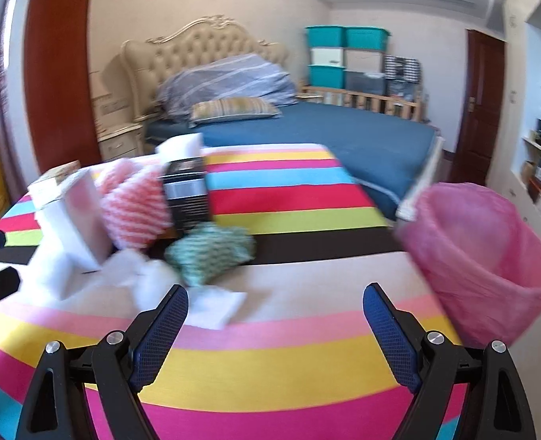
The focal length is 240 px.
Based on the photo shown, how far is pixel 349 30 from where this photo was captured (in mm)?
2446

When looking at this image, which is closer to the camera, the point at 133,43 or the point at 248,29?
the point at 133,43

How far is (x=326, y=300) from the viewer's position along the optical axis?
18.6 cm

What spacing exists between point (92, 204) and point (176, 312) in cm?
19.1

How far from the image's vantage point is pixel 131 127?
149.8 cm

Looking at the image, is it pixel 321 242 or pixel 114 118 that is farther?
pixel 114 118

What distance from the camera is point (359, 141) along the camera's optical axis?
3.418 ft

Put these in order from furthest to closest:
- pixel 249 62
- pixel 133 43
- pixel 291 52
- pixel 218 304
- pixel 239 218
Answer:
pixel 291 52
pixel 249 62
pixel 133 43
pixel 239 218
pixel 218 304

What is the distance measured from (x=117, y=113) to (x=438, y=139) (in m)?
2.755

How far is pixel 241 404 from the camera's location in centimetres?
11.8

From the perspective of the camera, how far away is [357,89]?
2.831 m

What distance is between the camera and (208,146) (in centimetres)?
127.7

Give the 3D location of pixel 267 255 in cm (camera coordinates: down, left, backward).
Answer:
(3.4, 0.3, -23.3)

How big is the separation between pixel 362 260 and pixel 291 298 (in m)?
0.082

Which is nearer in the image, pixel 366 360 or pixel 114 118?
pixel 366 360

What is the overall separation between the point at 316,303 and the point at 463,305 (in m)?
0.159

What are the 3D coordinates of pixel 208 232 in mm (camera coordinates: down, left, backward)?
(11, 51, -200)

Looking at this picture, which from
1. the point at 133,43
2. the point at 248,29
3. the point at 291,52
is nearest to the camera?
the point at 133,43

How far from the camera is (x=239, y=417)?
0.360 feet

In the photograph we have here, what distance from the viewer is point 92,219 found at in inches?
8.04

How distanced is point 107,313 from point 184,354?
8.5cm

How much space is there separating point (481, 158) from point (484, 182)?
19.65 inches

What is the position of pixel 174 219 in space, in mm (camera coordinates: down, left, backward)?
(-1, 85, -205)
